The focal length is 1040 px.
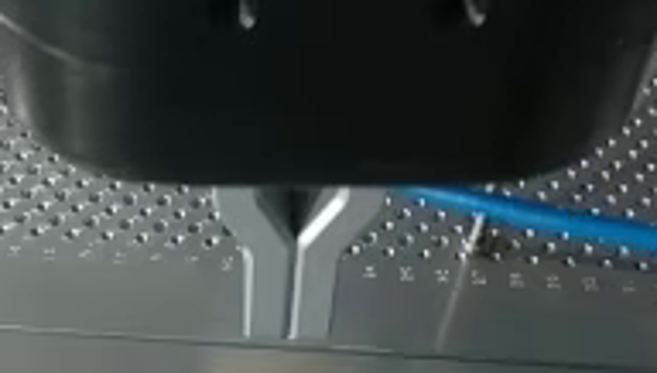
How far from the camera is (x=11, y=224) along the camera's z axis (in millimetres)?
578

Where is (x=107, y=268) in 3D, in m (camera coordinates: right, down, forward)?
(-0.121, 0.045, 0.562)

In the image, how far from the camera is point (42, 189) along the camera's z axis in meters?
0.599

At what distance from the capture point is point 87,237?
57.7cm

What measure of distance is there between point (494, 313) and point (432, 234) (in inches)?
2.43

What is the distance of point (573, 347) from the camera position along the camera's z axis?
1.831 ft

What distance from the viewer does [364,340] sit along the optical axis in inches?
21.54

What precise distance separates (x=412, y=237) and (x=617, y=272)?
11.3 cm

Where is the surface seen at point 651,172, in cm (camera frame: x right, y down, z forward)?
(19.3, -0.7, 65.9)

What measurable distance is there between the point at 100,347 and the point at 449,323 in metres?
0.186

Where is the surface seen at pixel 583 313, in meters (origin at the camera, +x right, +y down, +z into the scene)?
(0.136, 0.069, 0.575)

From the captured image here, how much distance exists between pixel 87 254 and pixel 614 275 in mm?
293

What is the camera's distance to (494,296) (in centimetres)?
57.8

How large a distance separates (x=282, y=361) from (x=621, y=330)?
182 mm

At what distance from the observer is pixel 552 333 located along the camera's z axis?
56.4 centimetres

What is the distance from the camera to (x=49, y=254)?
566 millimetres

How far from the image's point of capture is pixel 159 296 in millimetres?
553

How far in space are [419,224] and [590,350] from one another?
11.8 centimetres
